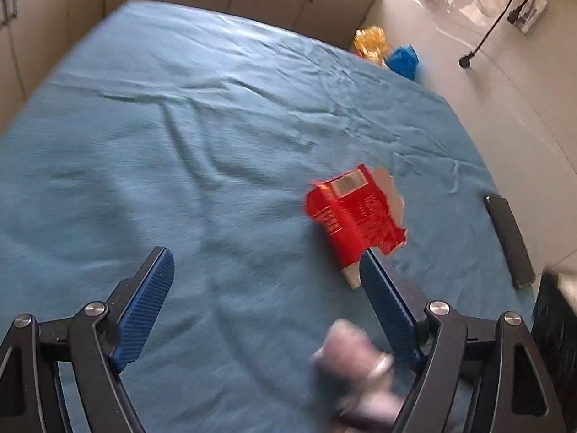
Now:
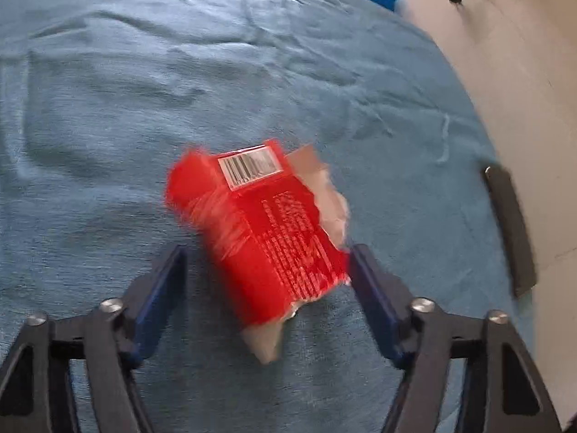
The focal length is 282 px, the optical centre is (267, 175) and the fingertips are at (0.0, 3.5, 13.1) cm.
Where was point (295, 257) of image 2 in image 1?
[377, 232]
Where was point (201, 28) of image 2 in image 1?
[301, 100]
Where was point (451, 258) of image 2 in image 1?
[462, 251]
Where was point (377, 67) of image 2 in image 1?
[408, 129]
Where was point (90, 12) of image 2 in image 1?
[224, 77]
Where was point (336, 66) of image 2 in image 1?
[383, 129]
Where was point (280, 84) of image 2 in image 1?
[354, 141]
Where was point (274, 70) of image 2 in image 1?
[350, 132]
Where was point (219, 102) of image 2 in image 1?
[325, 151]
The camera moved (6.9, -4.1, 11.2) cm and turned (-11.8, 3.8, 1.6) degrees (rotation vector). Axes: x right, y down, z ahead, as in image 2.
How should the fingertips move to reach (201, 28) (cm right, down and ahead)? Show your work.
Same point in image 1: (301, 100)
Lens distortion: too large to triangulate
Depth by eye: about 19.5 cm
Right of the camera: about -5.2 cm
Down from the camera: about -11.5 cm
Offset = (right, down, depth) - fingertips = (-5.2, -11.5, 19.5) - (0.0, 3.5, 13.1) = (-5.2, -15.0, 6.4) cm
Is that point where the fingertips would close? no
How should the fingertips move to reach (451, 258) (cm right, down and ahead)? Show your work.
Same point in image 1: (462, 251)
Lens distortion: significant, but it mostly cancels in the depth
With the camera's turn undone = (462, 251) rotated by (11.8, -3.8, -1.6) degrees = (431, 185)
Parallax in y = 185 - 258 = -73 px
Pixels from centre = 185 - 175 = 10 px
Depth = (focal length * move down - pixels from centre * move ahead) / parallax = (282 * (-4.1) - 10 * 11.2) / (-73) = (-1156.2 - 112) / (-73) = -1268.2 / (-73) = 17.4 cm
Right of the camera: about 14.0 cm
Down from the camera: about 6.3 cm
Offset = (right, down, depth) - fingertips = (14.0, 6.3, 17.4) - (0.0, 3.5, 13.1) = (14.0, 2.8, 4.3) cm
Is that point where the fingertips would close? no
